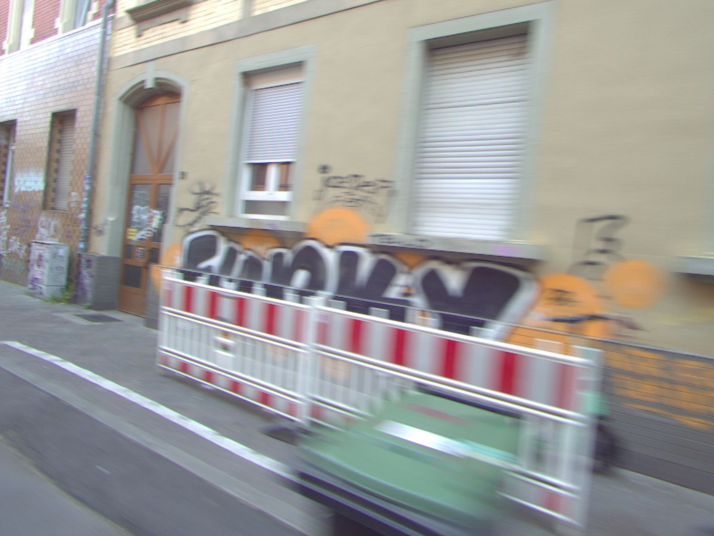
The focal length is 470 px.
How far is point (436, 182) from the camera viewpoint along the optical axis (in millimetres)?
5097

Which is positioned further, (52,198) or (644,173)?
(52,198)

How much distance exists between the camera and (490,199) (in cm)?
474

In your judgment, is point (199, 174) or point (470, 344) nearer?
point (470, 344)

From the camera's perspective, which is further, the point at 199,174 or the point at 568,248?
the point at 199,174

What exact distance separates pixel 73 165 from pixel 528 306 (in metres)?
9.34

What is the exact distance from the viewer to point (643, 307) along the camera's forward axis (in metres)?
3.69

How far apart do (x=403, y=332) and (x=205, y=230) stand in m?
4.75

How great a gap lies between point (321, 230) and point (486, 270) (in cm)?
217

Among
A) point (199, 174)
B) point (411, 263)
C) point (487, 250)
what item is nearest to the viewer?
point (487, 250)

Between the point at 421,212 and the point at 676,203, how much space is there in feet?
7.93

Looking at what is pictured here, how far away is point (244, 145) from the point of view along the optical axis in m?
6.93

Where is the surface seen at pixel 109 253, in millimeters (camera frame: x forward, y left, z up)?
(8889, 4524, 254)

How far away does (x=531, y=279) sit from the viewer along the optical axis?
4240 millimetres

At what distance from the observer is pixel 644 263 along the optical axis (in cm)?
371

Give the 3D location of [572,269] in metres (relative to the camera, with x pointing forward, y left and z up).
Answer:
(4.04, -1.91, -0.02)

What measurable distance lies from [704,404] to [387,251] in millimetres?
3117

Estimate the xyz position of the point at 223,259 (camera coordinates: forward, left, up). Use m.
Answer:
(6.84, 1.90, 0.12)

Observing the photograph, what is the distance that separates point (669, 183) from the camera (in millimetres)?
3636

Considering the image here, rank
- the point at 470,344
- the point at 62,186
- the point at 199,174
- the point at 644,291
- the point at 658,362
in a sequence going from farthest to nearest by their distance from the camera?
the point at 62,186, the point at 199,174, the point at 644,291, the point at 658,362, the point at 470,344

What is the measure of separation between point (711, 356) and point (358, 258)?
11.2 feet

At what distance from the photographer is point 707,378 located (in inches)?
130

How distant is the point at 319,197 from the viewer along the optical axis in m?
5.75
